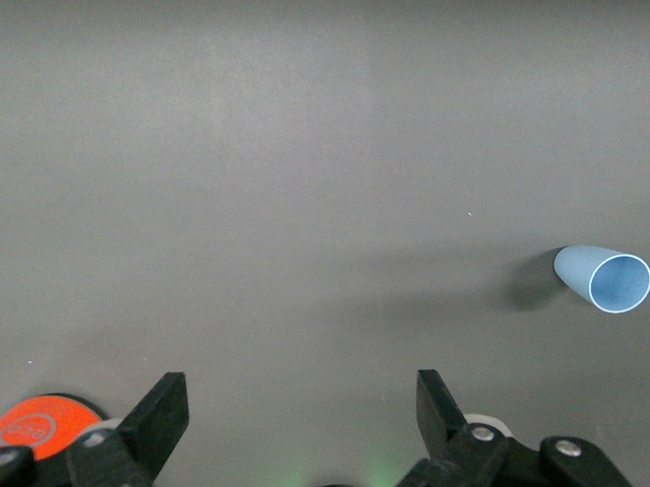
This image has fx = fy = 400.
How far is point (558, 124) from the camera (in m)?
0.547
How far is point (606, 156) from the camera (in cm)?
55.7
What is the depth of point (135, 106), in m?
0.537
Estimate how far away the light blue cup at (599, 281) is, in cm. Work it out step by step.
Actual size ≈ 7.9 cm
Edges: (594, 305), (608, 249)
Size in pixels = sqrt((608 - 594)^2 + (305 - 249)^2) = 58 px
Depth = focal length * actual size / size in pixels = 400 * 7.9 / 58 = 54.5 cm
